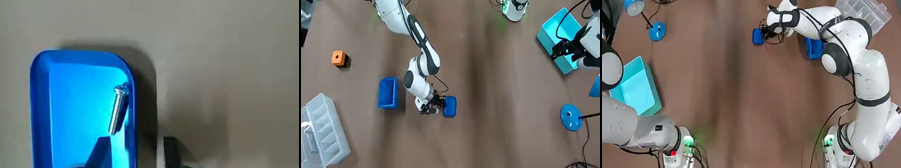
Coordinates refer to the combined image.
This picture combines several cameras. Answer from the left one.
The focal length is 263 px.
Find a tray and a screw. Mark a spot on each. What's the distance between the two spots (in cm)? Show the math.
Tray: at (64, 116), depth ≈ 18.6 cm
Screw: at (118, 107), depth ≈ 16.0 cm
Offset in the image plane ≈ 4.3 cm
Depth offset = 18.6 − 16.0 = 2.6 cm
Straight-line distance = √(offset in the image plane² + depth offset²) = √(4.3² + 2.6²) = 5.0 cm
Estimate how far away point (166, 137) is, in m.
0.151
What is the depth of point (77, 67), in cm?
17.8
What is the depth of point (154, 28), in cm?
15.7
